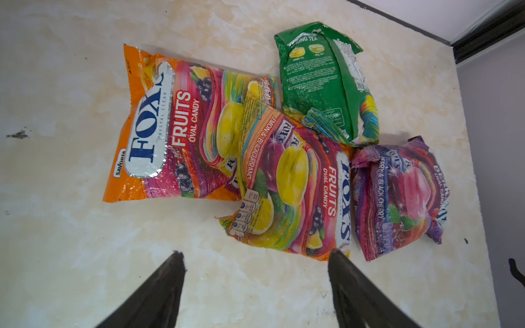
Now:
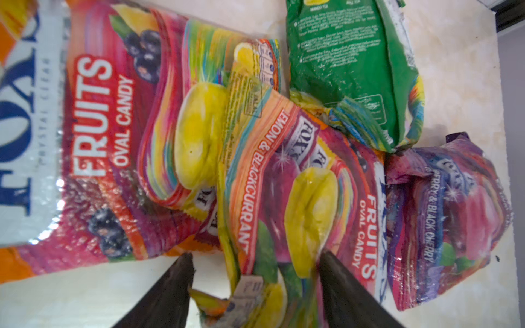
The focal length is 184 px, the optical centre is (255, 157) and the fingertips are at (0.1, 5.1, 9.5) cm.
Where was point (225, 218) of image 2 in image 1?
[243, 167]
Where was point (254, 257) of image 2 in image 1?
[254, 182]
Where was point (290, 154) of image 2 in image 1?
[278, 139]
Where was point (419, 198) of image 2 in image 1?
[373, 176]
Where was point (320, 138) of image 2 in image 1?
[295, 131]
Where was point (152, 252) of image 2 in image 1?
[202, 192]
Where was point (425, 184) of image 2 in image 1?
[376, 166]
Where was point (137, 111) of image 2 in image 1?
[200, 116]
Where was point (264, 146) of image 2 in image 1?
[263, 134]
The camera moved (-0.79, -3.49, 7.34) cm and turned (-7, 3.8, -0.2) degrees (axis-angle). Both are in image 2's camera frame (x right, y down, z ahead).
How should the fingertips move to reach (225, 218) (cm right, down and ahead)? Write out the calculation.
Match in image 1: (243, 167)
Lens distortion: small
Corrected for the turn = (243, 167) rotated by (7, -3.8, 0.2) degrees = (231, 144)
Parallax in y = 144 - 218 = -74 px
Pixels from centre = 144 - 157 = -13 px
Depth = (focal length * move down - pixels from centre * move ahead) / parallax = (184 * (-3.49) - (-13) * 7.34) / (-74) = (-642.16 - (-95.42)) / (-74) = -546.74 / (-74) = 7.4 cm
Right of the camera: about -1.2 cm
Down from the camera: about 2.3 cm
From the fingertips = (right, down, depth) - fingertips = (-1.2, 2.3, 7.4) - (0.1, 5.1, 9.5) = (-1.3, -2.8, -2.1) cm
Would closing now pinch that exact spot? no
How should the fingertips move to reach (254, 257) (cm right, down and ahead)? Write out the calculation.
Match in image 1: (254, 182)
Lens distortion: small
Corrected for the turn = (254, 182) rotated by (7, -3.8, 0.2) degrees = (242, 159)
Parallax in y = 159 - 257 = -98 px
Pixels from centre = 159 - 157 = 2 px
Depth = (focal length * move down - pixels from centre * move ahead) / parallax = (184 * (-3.49) - 2 * 7.34) / (-98) = (-642.16 - 14.68) / (-98) = -656.84 / (-98) = 6.7 cm
Right of the camera: about 0.0 cm
Down from the camera: about 3.4 cm
From the fingertips = (right, down, depth) - fingertips = (0.0, 3.4, 6.7) - (0.1, 5.1, 9.5) = (-0.1, -1.7, -2.8) cm
Would closing now pinch that exact spot? no
